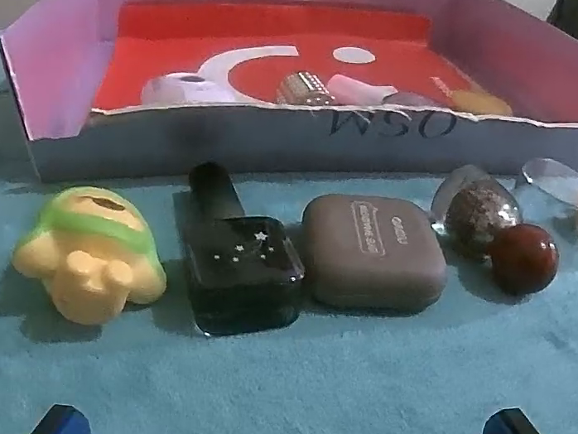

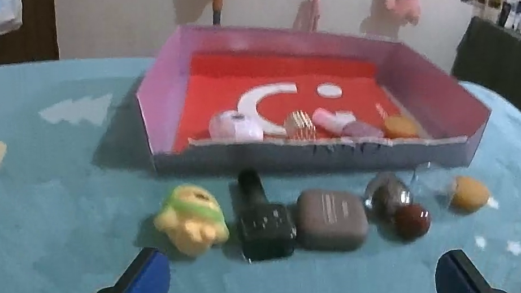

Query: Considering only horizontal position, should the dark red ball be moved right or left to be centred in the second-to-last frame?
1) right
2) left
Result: 2
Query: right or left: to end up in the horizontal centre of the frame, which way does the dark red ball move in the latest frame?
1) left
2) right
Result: 1
